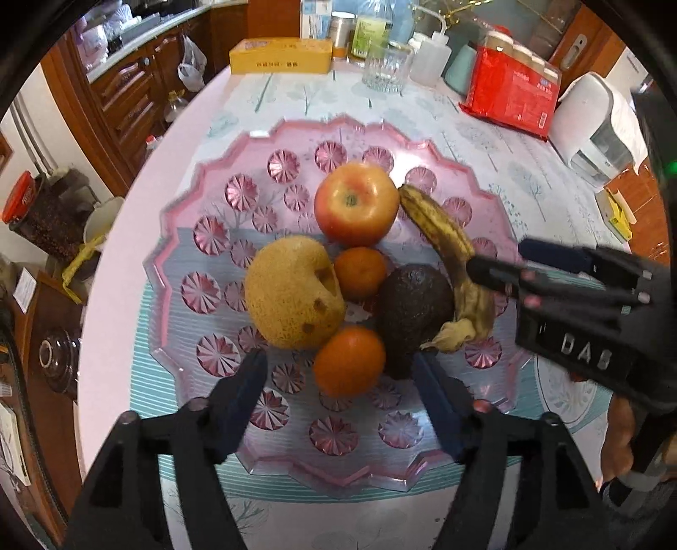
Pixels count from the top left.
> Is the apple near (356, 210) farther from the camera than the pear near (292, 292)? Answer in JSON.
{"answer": true}
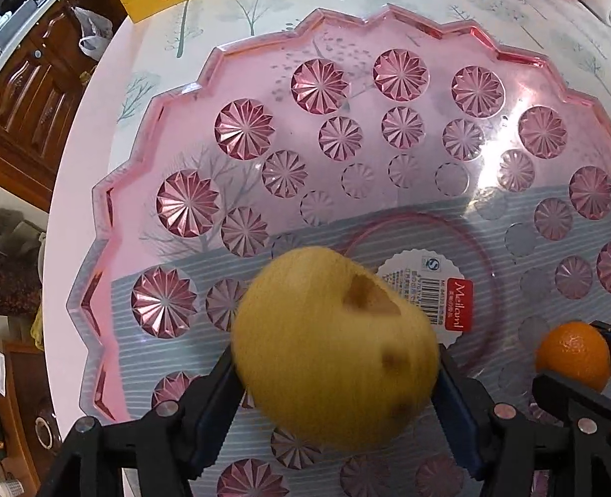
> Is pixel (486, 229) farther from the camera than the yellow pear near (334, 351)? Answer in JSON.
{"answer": true}
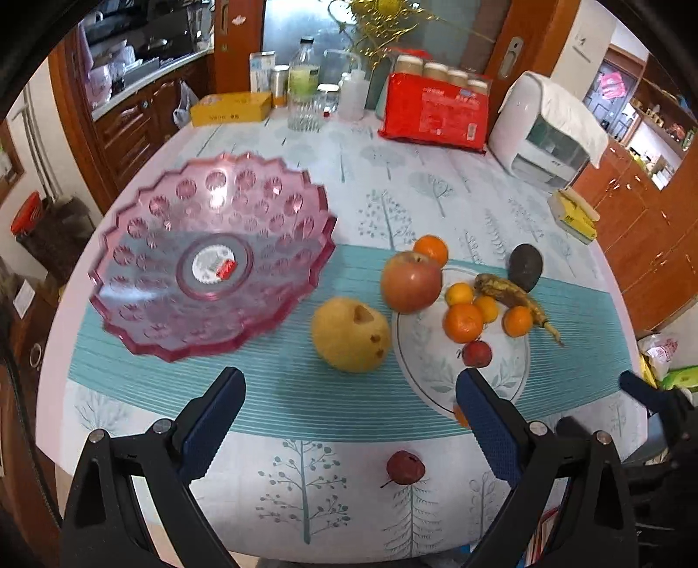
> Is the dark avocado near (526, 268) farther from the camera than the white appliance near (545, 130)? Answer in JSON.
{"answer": false}
